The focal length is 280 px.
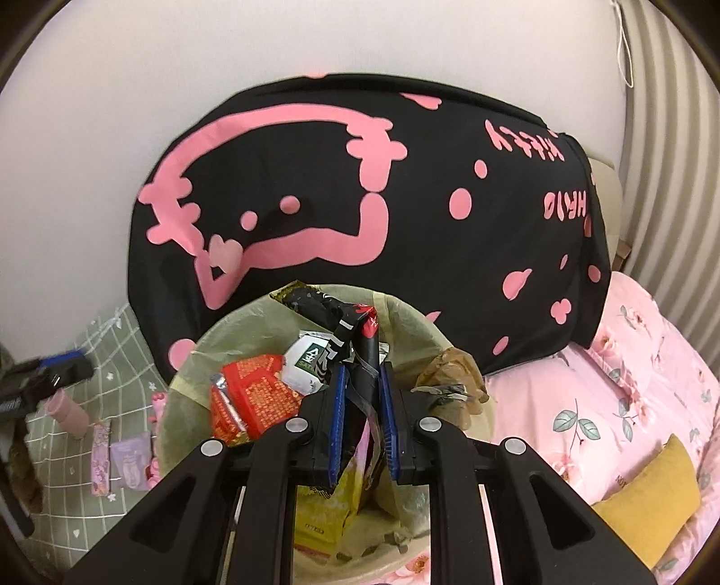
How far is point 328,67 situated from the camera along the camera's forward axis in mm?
285

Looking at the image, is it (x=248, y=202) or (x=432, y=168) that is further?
(x=432, y=168)

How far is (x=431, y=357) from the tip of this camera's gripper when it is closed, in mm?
58

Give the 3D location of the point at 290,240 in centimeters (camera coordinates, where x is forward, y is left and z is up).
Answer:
(27.6, 7.2, 6.4)

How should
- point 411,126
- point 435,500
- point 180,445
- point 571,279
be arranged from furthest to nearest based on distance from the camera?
point 571,279 → point 411,126 → point 180,445 → point 435,500

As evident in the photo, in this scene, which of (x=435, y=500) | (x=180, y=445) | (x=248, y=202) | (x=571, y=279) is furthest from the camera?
(x=571, y=279)

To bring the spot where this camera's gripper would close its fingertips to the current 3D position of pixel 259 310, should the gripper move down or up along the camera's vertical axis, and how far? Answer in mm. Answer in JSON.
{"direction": "up", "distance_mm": 30}

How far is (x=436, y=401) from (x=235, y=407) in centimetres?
11.9

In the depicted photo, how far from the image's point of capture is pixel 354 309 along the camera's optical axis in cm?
12.1

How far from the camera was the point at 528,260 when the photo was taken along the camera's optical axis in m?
0.452

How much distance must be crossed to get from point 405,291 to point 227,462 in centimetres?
30.2

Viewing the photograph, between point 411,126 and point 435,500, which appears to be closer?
point 435,500

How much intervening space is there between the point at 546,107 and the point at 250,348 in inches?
33.71

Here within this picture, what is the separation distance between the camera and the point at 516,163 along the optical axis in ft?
1.198

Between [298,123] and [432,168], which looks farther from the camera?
[432,168]

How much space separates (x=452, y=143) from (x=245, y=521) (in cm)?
40.8

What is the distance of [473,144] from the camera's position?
1.085 feet

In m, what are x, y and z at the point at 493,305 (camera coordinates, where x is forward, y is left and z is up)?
(0.452, -0.236, -0.005)

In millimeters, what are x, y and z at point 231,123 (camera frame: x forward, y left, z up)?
(243, 147, 205)

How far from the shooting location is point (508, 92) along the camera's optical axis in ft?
1.363

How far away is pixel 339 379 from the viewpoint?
0.332 feet

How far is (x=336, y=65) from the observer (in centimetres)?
28.7

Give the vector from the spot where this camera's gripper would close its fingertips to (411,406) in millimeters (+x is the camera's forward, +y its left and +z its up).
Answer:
(-41, -16, 2)

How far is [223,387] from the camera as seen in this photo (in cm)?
15.7

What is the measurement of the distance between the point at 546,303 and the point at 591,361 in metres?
0.258

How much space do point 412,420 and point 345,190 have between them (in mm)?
246

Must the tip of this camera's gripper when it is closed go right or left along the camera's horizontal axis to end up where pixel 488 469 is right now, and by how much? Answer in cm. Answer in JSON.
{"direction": "right", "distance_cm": 3.5}
